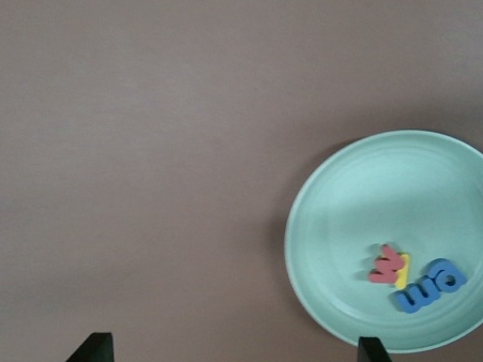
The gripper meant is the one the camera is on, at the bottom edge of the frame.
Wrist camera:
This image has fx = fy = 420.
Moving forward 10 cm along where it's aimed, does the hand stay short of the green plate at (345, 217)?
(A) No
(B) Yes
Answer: (B)
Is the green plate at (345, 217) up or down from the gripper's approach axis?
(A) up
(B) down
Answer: (A)
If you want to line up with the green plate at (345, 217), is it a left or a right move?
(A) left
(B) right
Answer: (B)
